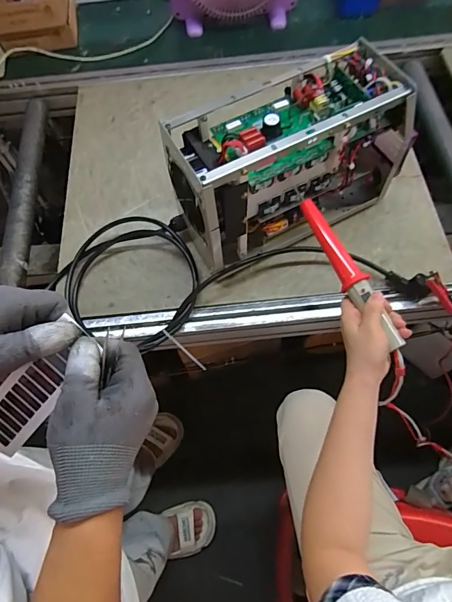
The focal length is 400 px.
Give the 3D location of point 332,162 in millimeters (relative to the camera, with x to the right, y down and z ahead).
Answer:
(155, -203, 588)

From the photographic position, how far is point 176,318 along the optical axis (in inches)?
25.90

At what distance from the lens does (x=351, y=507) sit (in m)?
0.46

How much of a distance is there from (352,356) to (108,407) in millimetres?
323

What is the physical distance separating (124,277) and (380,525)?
0.56m

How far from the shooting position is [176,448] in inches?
48.71

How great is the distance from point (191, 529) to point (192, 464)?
0.18m

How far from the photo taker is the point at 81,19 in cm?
105.9

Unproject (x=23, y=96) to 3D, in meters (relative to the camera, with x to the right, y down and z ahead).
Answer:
(-0.480, -0.485, 0.950)

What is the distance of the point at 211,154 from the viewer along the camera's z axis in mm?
573

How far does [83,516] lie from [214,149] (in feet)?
1.58

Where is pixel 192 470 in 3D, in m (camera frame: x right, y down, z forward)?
(-0.102, 0.523, 1.234)

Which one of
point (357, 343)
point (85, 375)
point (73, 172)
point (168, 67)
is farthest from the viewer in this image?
point (168, 67)

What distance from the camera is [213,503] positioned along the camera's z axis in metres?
1.19

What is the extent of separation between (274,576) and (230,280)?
2.850 ft

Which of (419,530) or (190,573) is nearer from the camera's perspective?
(419,530)

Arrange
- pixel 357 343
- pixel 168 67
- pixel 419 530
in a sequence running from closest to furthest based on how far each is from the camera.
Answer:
1. pixel 357 343
2. pixel 419 530
3. pixel 168 67

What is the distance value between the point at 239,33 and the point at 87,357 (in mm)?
965

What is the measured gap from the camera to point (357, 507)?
46.0 centimetres

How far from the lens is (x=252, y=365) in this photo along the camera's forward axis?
136.7 cm

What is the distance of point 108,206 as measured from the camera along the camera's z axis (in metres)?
0.78

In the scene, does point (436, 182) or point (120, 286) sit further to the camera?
point (436, 182)

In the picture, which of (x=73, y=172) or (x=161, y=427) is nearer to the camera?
(x=73, y=172)
